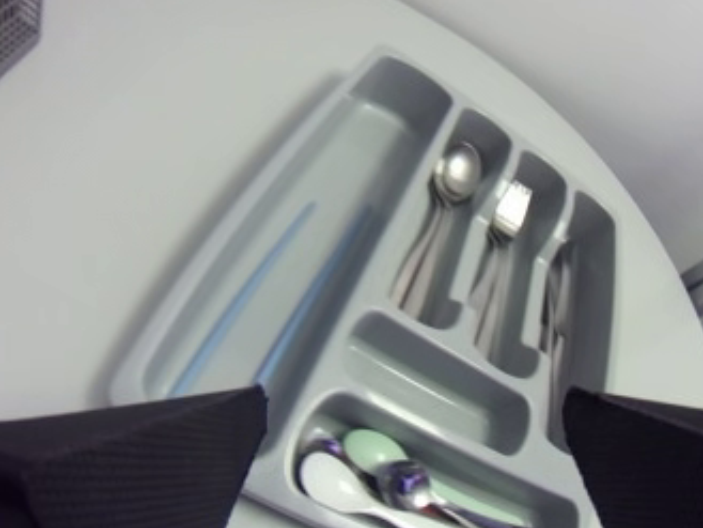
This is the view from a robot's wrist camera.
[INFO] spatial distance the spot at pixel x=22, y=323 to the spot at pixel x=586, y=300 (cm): 42.0
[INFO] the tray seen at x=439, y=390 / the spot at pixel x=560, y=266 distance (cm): 20.7
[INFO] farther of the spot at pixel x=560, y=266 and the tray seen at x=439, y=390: spot at pixel x=560, y=266
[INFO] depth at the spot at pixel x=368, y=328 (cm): 27.7
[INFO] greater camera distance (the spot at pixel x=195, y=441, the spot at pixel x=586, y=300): spot at pixel x=586, y=300
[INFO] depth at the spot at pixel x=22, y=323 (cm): 22.3
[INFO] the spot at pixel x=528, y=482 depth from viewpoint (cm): 25.2
